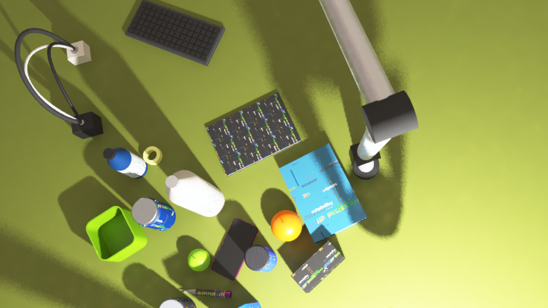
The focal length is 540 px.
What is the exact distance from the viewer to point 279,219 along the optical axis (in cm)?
143.1

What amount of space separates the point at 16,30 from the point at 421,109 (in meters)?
1.338

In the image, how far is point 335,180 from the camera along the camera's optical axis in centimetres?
147.2

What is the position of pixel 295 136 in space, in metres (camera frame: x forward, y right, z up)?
(1.546, 0.062, 0.050)

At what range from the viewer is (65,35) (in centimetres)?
177.1

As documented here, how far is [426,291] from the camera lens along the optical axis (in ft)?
4.586

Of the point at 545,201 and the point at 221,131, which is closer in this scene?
the point at 545,201

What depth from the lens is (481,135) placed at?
146.7 cm

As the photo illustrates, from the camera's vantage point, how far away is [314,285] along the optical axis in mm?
1378

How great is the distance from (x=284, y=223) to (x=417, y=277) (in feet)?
1.222

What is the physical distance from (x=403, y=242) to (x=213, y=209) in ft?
1.707

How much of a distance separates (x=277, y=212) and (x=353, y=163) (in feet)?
0.808

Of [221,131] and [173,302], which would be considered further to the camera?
[221,131]

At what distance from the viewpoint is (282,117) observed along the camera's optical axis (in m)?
1.566

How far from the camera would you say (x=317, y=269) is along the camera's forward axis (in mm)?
1382

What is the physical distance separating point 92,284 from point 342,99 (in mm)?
893

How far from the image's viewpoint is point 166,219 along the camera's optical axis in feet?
4.887

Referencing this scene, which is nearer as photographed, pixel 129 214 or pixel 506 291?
pixel 506 291

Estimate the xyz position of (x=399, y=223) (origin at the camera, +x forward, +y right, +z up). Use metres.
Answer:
(1.449, 0.337, -0.186)

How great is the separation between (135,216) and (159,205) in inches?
2.75

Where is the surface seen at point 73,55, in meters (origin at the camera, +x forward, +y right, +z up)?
(1.691, -0.626, 0.309)
